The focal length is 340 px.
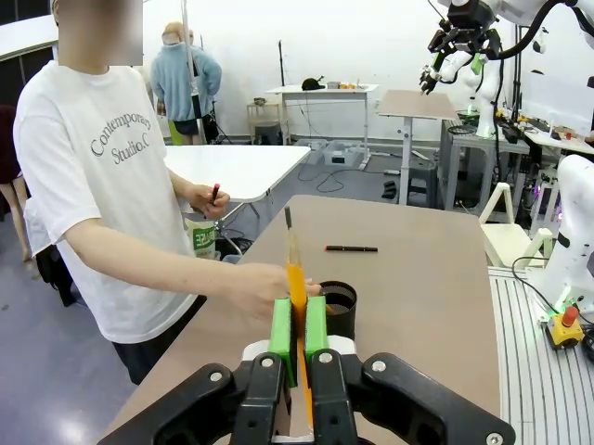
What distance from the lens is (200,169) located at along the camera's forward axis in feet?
4.714

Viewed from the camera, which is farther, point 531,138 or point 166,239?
point 531,138

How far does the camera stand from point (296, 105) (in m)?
4.348

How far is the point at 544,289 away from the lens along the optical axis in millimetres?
757

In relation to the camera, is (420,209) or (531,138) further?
(531,138)

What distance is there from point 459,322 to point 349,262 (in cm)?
29.6

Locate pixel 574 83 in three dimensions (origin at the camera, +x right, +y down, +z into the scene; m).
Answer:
(1.933, -1.044, 1.626)

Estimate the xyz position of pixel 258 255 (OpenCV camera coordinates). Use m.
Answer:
(-0.105, 0.060, 0.843)

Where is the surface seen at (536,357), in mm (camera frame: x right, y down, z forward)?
(568, 302, 625)

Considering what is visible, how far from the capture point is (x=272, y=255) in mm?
839

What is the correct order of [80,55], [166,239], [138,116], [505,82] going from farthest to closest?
[505,82] → [166,239] → [138,116] → [80,55]

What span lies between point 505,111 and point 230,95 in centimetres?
372.0

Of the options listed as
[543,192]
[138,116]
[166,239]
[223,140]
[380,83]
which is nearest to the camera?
[138,116]

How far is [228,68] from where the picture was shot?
14.466 feet

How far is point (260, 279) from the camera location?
48.5 cm

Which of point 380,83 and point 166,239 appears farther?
point 380,83

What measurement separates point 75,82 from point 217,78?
2.427m

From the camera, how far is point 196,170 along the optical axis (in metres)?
1.426

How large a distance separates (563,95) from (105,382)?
11.411 ft

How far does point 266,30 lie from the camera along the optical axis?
393.2cm

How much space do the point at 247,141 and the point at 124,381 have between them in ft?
13.123

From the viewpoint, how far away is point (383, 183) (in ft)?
11.207

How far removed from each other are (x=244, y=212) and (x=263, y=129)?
165.7 centimetres
